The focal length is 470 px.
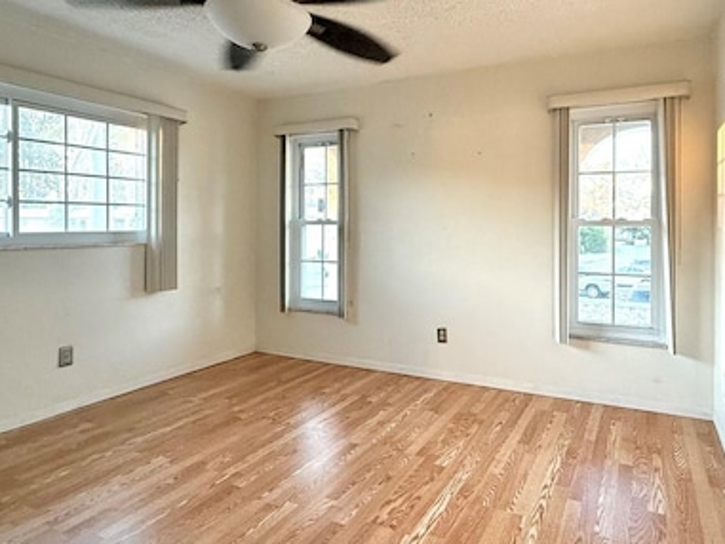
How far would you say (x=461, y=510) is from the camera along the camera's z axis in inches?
80.1

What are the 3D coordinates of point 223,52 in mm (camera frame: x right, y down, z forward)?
(-936, -1526, 3176)

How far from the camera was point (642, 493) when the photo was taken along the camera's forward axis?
208 cm

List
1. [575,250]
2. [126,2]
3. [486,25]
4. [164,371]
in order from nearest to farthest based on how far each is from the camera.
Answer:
[126,2], [486,25], [575,250], [164,371]

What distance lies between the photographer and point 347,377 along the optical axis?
383 cm

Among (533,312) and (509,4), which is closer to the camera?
(509,4)

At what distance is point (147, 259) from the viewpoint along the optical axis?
11.9ft

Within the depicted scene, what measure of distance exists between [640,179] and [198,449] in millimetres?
3120

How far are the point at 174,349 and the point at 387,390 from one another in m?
1.71

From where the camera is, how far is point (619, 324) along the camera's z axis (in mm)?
3064

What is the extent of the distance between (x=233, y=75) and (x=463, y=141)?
75.5 inches

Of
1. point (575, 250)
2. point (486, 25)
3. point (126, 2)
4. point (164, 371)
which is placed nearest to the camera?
point (126, 2)

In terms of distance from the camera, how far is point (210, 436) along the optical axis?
2847 millimetres

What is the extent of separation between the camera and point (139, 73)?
339cm

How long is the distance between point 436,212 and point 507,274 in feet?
2.41

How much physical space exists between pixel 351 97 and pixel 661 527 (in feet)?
11.4

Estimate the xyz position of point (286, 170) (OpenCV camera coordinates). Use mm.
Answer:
(-665, -950, 4255)

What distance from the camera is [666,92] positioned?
8.61 ft

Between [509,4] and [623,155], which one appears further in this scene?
[623,155]

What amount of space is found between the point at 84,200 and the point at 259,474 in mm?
2170

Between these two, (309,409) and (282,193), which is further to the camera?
(282,193)

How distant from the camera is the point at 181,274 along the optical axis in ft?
12.8

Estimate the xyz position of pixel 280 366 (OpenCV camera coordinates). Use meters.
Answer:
(-0.66, 0.77, 4.18)
